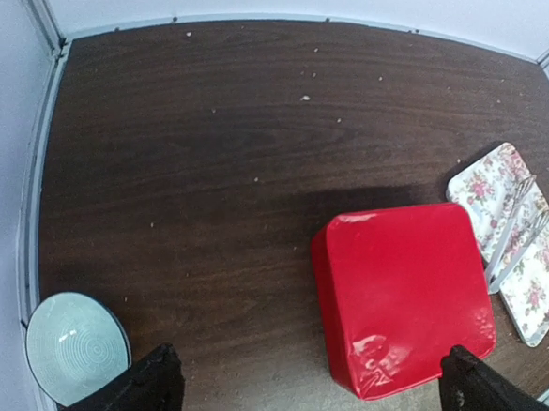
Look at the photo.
Input: how far is the red box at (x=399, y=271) off the gripper centerline, left or right? Give it in cm. Use signs: + is right.
Output: 8.6
Input: Tool tip moves 7.6 cm along its heading. Still short of the red box afterwards?
Output: yes
